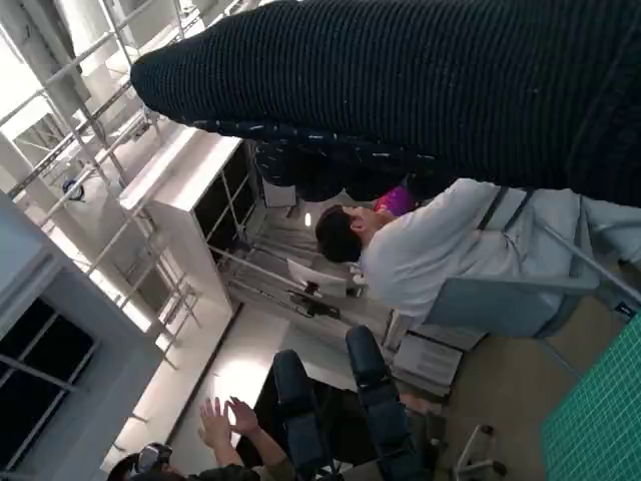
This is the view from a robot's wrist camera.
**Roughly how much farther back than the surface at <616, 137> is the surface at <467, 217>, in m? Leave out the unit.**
0.916

